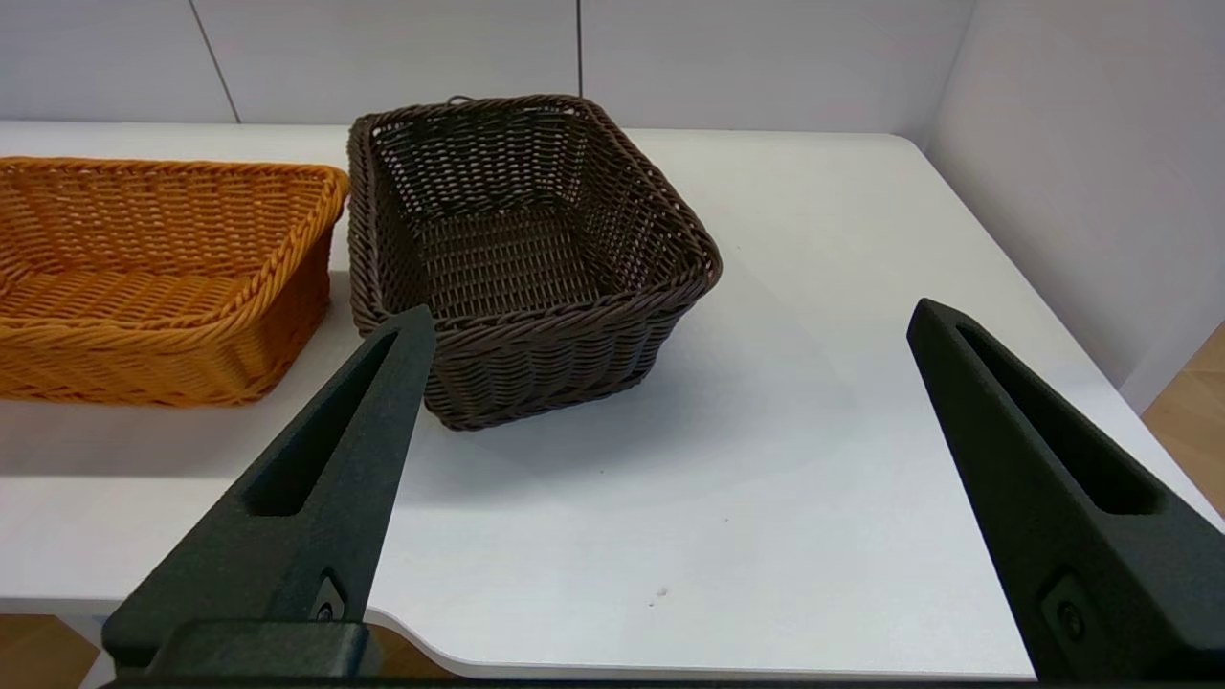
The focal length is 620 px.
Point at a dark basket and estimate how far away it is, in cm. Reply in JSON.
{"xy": [522, 249], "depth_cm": 51.0}
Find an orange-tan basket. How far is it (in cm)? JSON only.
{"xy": [152, 277], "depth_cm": 48.2}
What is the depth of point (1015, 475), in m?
0.090
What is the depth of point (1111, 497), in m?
0.084
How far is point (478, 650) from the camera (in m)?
0.264
